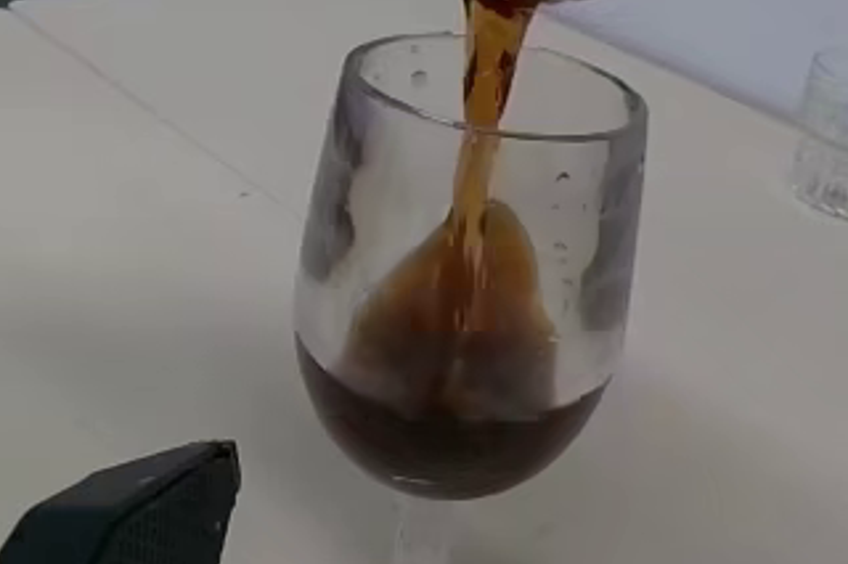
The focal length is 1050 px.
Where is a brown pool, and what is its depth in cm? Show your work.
Pixel: (441, 435)
Endpoints: (317, 413), (566, 447)
Apparent size = √((566 - 317)² + (447 - 413)²) = 251 px
Actual size ≈ 5.4 cm
Depth = focal length × actual size / apparent size = 1050 × 5.4 / 251 = 22.6 cm
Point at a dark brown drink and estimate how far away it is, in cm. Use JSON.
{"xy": [488, 59], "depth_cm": 21.2}
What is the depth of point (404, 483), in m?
0.224
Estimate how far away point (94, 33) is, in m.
0.688
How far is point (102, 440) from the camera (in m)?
0.358
